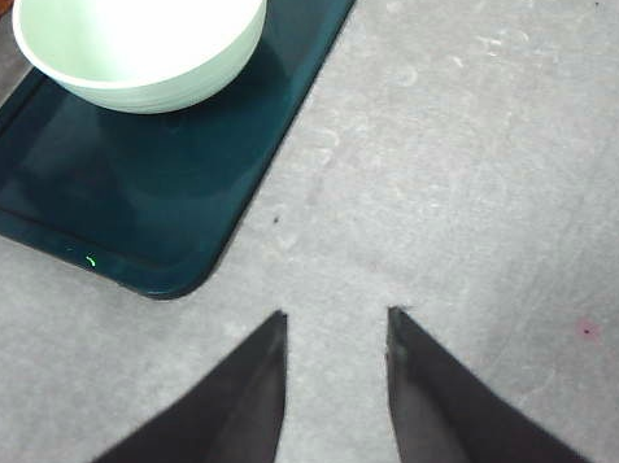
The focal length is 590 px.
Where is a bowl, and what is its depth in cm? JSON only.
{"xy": [140, 8], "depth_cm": 35.7}
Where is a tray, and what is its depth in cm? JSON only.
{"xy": [135, 199], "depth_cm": 31.3}
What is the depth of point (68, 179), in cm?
32.2
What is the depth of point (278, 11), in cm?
37.3
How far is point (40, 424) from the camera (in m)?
0.27
